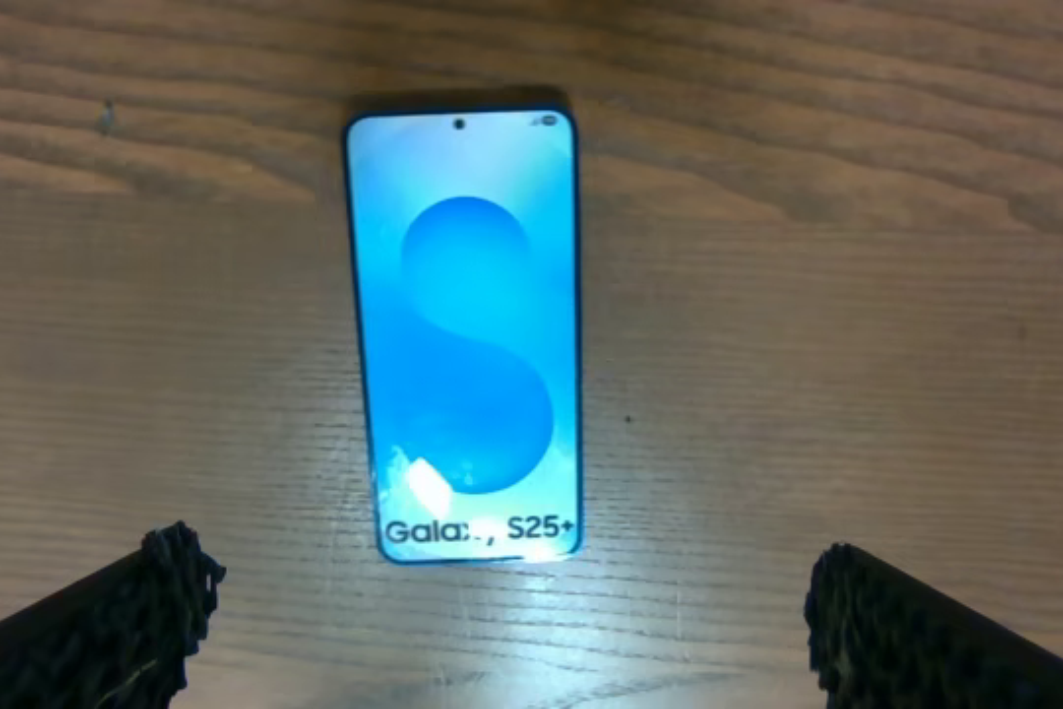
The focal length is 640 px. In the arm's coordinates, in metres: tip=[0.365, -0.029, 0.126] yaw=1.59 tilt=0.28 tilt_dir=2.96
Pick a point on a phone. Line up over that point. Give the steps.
Phone: at (461, 166)
Going straight down, the gripper lands at: (485, 385)
Error right in the image ≈ -0.008 m
Error up in the image ≈ 0.072 m
Image right, in the arm's axes = (cos(yaw), sin(yaw)) = (cos(1.59), sin(1.59)) = (-0.019, 1.000)
Image up, in the arm's axes = (-sin(yaw), cos(yaw)) = (-1.000, -0.019)
Move = error right * image right + error up * image up = -0.008 * (-0.019, 1.000) + 0.072 * (-1.000, -0.019) = (-0.072, -0.009) m
New position = tip + move = (0.365, -0.029) + (-0.072, -0.009) = (0.293, -0.038) m
Length of the move = sqrt((-0.072)^2 + (-0.009)^2) = 0.073 m
Lined up already (within 0.02 m)? 0.073 >= 0.02, so no
